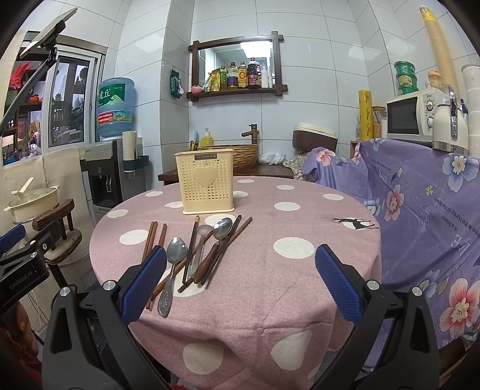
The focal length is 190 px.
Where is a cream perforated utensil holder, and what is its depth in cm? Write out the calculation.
Pixel: (205, 172)
Endpoints: (179, 184), (232, 179)
Size in pixels = √((232 - 179)² + (184 - 179)²) = 53 px
Physical size ≈ 13.0 cm
Depth = focal length × physical size / size in pixels = 190 × 13.0 / 53 = 46.6 cm
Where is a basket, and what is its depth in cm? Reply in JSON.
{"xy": [245, 154], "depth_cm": 101.8}
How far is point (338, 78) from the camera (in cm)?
106.7
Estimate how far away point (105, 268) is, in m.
0.226
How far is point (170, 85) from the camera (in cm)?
105.5
